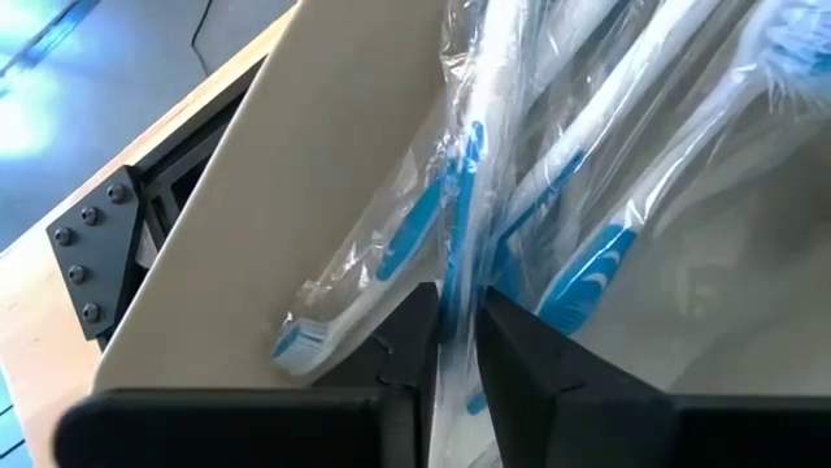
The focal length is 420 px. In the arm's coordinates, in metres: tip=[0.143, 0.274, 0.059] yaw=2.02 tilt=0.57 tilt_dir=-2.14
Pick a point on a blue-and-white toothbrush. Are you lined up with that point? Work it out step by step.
Blue-and-white toothbrush: pixel (783, 53)
Where the gripper would land: (456, 310)
Offset right in the picture: about 0.084 m
Offset up in the picture: about 0.065 m
Picture right, in the arm's axes = (cos(yaw), sin(yaw)) = (cos(2.02), sin(2.02)) = (-0.434, 0.901)
Picture up, in the arm's axes = (-sin(yaw), cos(yaw)) = (-0.901, -0.434)
Move = offset right * picture right + offset up * picture up = 0.084 * (-0.434, 0.901) + 0.065 * (-0.901, -0.434) = (-0.095, 0.047) m
Goal = tip + move = (0.143, 0.274) + (-0.095, 0.047) = (0.048, 0.321) m
Distance to move = sqrt((-0.095)^2 + 0.047^2) = 0.106 m
Lined up (within 0.02 m)? 0.106 >= 0.02, so no
